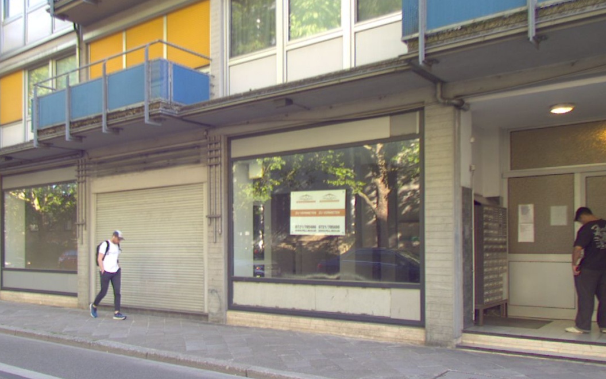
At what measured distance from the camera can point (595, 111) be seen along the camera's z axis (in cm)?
963

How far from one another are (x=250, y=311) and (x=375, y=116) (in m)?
3.80

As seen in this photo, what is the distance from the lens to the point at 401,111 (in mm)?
8838

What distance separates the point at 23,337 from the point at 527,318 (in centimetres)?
851

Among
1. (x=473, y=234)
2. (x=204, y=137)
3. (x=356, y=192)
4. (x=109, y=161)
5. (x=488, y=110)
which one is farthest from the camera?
(x=356, y=192)

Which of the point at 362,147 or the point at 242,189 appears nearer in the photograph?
the point at 362,147

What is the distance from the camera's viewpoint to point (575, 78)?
7.92 metres

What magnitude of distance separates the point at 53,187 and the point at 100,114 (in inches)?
187

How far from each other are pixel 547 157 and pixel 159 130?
21.7ft

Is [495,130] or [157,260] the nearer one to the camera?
[495,130]

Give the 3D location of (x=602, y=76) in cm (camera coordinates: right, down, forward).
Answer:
(352, -128, 779)

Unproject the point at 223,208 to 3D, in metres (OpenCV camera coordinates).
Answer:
(-1.43, 0.33, 10.31)

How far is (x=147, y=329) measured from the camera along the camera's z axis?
9522 millimetres

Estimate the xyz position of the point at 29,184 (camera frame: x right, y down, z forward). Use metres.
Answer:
(-7.01, -0.18, 13.86)

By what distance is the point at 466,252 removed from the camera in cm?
839

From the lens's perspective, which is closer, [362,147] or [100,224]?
[362,147]

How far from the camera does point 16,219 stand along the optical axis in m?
14.9

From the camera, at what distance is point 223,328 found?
32.3 feet

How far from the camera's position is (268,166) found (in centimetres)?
1131

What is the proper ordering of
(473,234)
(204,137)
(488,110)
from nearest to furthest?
(473,234), (488,110), (204,137)

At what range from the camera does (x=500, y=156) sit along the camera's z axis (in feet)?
33.8

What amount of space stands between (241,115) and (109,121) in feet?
7.97

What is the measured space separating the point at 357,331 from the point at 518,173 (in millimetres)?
3782
